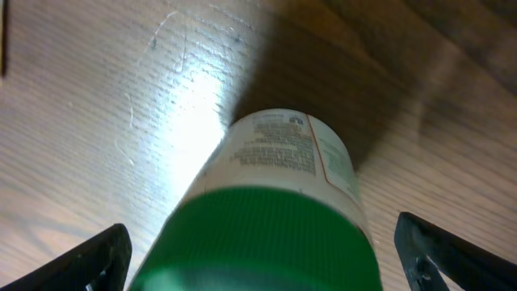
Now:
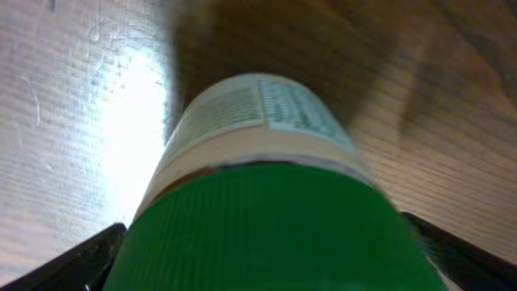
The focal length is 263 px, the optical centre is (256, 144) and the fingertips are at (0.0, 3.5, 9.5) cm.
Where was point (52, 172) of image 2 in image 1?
[132, 166]
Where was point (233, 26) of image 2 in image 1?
[283, 67]
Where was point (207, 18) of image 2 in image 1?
[264, 60]
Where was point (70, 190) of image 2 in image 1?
[143, 182]
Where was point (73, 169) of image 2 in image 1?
[148, 165]
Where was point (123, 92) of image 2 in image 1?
[192, 110]
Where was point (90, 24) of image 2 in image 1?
[177, 59]
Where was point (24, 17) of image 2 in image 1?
[134, 53]
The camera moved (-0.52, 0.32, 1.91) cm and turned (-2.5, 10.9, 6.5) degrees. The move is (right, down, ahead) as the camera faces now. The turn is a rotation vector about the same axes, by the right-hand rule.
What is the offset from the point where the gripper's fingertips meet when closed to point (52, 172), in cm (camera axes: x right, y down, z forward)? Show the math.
In image 1: (132, 166)
Lens distortion: small, but the shift is too small to rely on once the turn is undone
Estimated depth ≈ 11.9 cm
Right of the camera ≈ -9.4 cm
Down from the camera ≈ 1.3 cm
Offset = (right, down, depth) - fingertips = (-9.4, 1.3, 11.9) - (0.0, 3.5, 9.5) = (-9.4, -2.2, 2.4) cm
Is that point where the fingertips would close? no
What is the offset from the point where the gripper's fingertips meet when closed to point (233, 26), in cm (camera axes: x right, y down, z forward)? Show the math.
In image 1: (283, 67)
Lens distortion: small
Corrected for the turn = (283, 67) rotated by (2.5, -10.9, -6.5) degrees = (223, 54)
Disparity in y = 54 - 26 = 28 px
Pixels from centre = 54 - 144 = -90 px
Depth = (focal length · move down - pixels from centre · move ahead) / disparity = (263 · 0.32 - (-90) · 1.91) / 28 = (84.16 - (-171.9)) / 28 = 256.06 / 28 = 9.1 cm
Right of the camera = (x - centre x) · depth / focal length = (233 - 256) · 9.1 / 263 = -0.8 cm
Down from the camera = (y - centre y) · depth / focal length = (26 - 144) · 9.1 / 263 = -4.1 cm
Offset = (right, down, depth) - fingertips = (-0.8, -4.1, 9.1) - (0.0, 3.5, 9.5) = (-0.8, -7.6, -0.4) cm
Is that point where the fingertips would close? no
